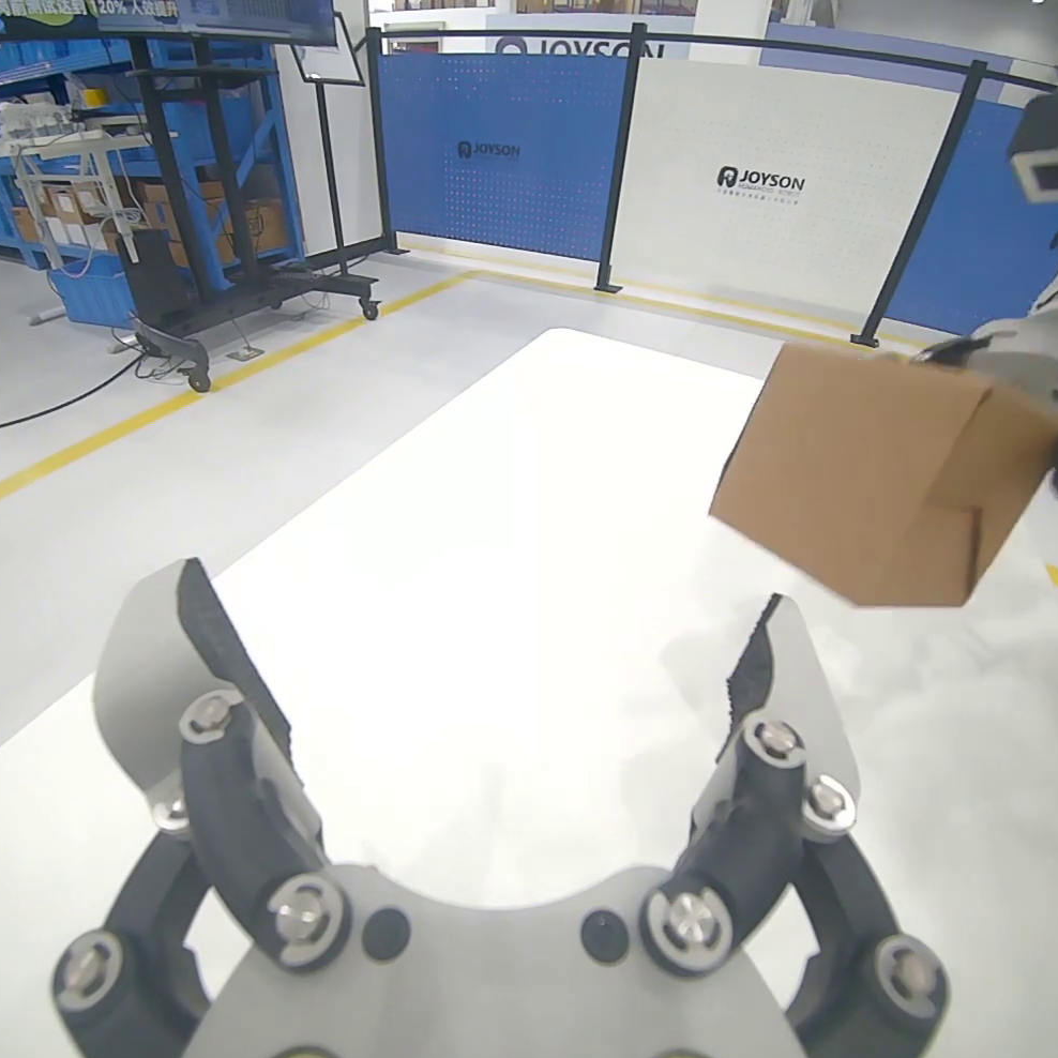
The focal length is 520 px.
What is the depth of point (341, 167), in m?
2.83
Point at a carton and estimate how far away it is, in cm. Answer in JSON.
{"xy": [880, 483], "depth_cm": 17.8}
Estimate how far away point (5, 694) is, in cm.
93.7
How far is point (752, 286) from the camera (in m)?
2.66
